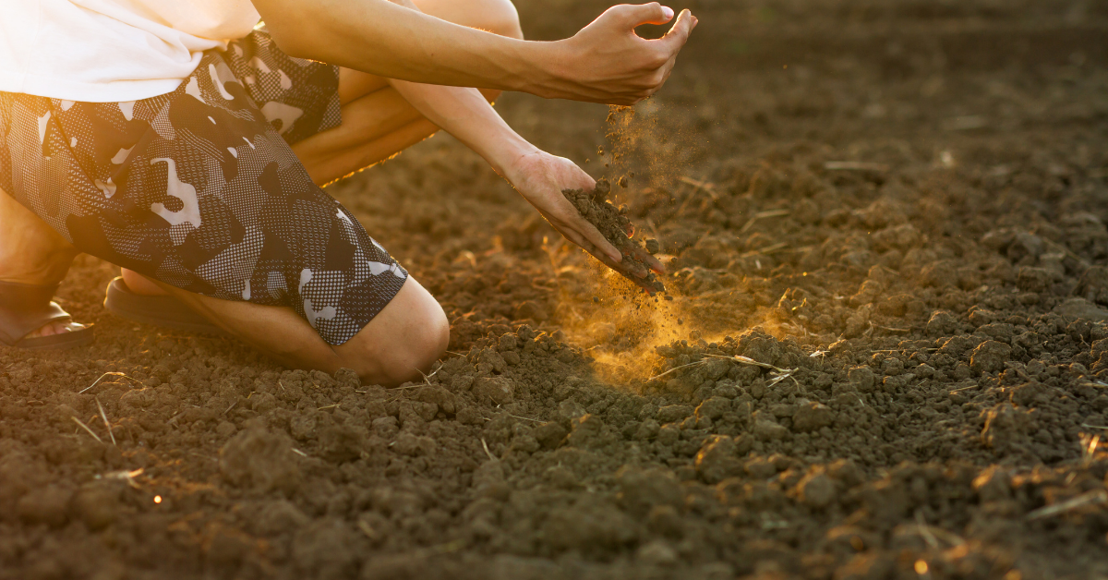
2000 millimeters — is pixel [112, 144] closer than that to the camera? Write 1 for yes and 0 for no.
1
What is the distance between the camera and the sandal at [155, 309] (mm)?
1028 millimeters
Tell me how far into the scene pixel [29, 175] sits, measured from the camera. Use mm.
862 millimeters
